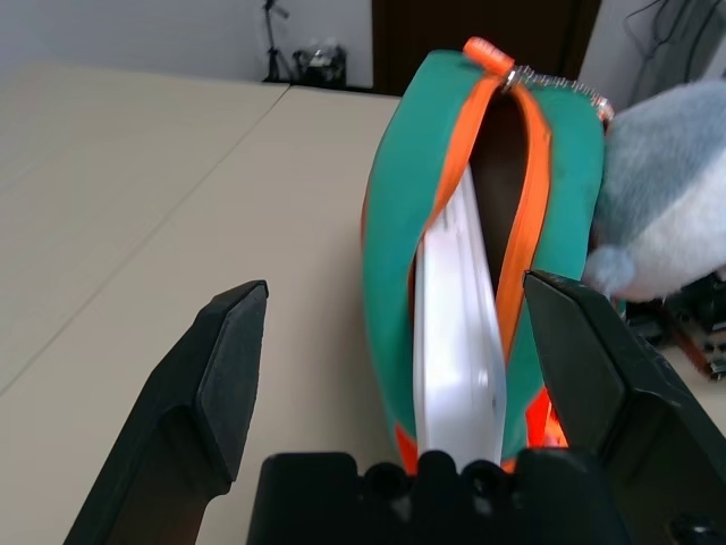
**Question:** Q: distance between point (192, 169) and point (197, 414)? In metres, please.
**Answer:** ~0.57 metres

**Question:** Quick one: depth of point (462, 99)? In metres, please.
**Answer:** ~0.20 metres

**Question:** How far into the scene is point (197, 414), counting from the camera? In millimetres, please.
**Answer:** ~76 millimetres

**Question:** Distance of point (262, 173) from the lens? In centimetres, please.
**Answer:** ~58 centimetres

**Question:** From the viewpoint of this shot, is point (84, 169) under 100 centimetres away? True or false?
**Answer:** true

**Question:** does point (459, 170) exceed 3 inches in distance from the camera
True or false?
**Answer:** true

